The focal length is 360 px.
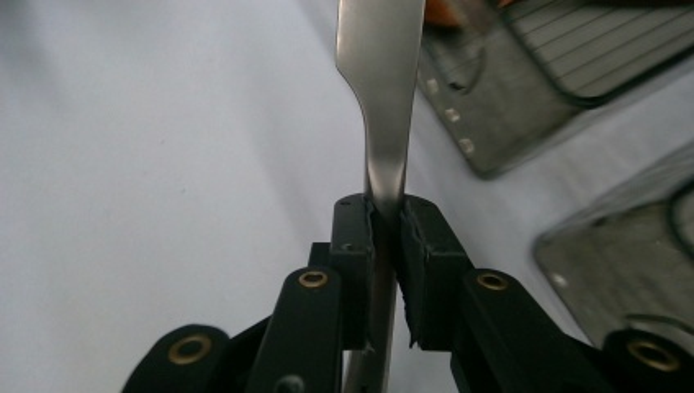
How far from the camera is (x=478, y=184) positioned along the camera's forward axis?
0.561 ft

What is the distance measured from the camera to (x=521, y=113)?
12.2 cm

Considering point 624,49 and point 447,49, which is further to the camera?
point 624,49

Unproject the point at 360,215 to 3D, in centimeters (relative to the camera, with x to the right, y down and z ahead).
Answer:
(0.4, 0.5, 8.9)

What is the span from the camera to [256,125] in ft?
0.590

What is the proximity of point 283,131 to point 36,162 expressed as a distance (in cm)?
12.4

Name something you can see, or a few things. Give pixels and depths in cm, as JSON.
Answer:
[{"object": "flat metal knife", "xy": [380, 84], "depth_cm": 9.2}]

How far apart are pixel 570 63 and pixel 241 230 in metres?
0.191

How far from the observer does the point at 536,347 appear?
0.051 meters

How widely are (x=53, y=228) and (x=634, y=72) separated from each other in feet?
0.993

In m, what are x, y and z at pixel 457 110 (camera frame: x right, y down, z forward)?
(0.049, -0.038, 0.157)

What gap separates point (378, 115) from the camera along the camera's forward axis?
0.094 metres

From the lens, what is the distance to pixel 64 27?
196 millimetres

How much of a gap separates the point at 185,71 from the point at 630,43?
240 mm

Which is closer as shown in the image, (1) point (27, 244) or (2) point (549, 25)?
(1) point (27, 244)

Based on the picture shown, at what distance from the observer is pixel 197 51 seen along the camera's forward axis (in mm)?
191

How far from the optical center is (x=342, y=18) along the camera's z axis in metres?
0.091

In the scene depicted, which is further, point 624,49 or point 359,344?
point 624,49
